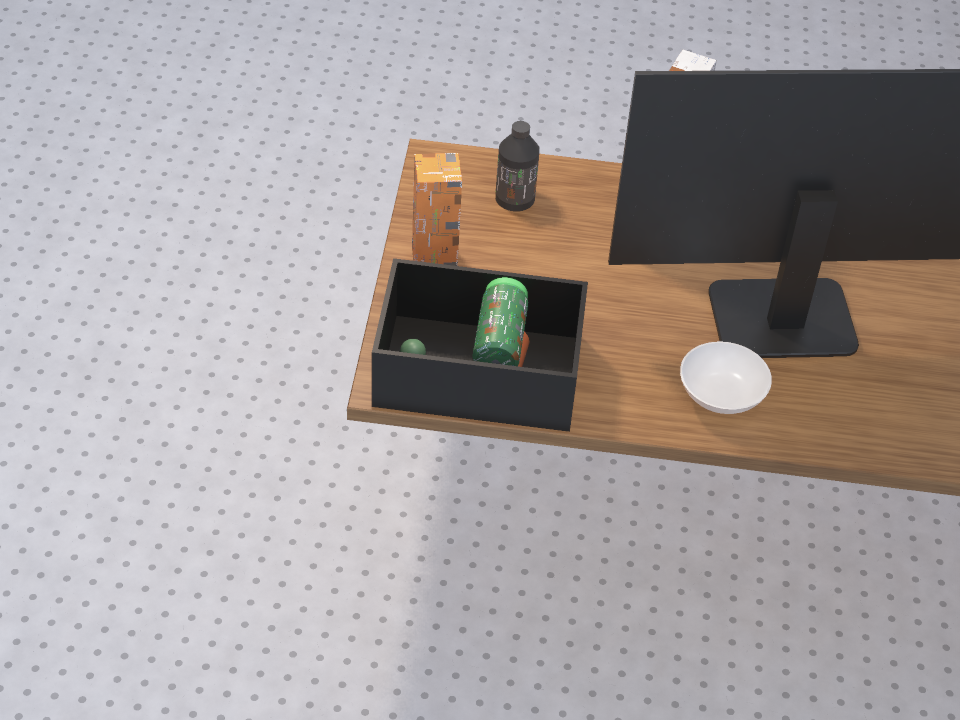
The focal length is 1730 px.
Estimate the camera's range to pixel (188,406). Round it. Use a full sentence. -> The photo places pixel (188,406) at a depth of 11 feet.
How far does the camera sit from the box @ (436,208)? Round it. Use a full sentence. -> The camera is separated from the box @ (436,208) by 9 feet.
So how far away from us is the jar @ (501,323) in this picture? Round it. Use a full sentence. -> From where the picture was taken, the jar @ (501,323) is about 8 feet away.
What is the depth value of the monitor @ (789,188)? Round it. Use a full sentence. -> Measured from the camera, the monitor @ (789,188) is 8 feet away.
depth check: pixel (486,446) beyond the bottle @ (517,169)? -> yes
